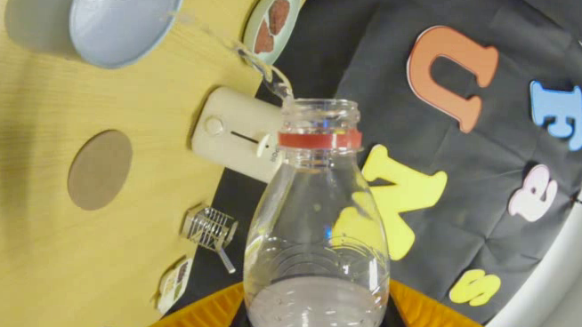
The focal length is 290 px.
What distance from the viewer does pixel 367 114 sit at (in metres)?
0.778

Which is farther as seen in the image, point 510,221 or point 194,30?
point 510,221

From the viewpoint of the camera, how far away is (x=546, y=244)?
0.892 m

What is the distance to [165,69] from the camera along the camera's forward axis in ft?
1.074

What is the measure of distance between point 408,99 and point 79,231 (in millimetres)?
836

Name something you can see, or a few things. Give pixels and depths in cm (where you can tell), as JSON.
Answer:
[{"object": "cream box", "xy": [235, 133], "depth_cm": 44.2}, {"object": "small dish", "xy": [271, 22], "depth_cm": 50.5}, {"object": "grey-blue cup", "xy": [100, 6]}, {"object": "clear bottle", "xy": [316, 255]}, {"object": "round brown coaster", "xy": [100, 169], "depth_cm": 28.6}, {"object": "little wire rack", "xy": [211, 229]}]

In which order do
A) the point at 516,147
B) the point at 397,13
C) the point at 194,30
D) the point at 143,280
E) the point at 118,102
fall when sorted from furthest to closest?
the point at 516,147 → the point at 397,13 → the point at 143,280 → the point at 194,30 → the point at 118,102

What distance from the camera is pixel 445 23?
0.712m

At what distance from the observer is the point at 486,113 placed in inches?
30.71

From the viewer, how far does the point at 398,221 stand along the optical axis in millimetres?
846

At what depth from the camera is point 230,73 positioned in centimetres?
52.3

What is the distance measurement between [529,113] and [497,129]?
18.9cm

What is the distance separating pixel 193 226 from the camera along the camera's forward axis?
60.2cm

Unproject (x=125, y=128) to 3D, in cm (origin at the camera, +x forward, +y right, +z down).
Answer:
(30.8, -19.9, -4.8)

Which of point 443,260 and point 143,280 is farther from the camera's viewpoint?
point 443,260

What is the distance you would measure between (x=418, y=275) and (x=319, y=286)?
99.8cm

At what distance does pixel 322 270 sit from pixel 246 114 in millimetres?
374

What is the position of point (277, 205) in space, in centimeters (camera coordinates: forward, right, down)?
(10.3, -0.5, 1.7)
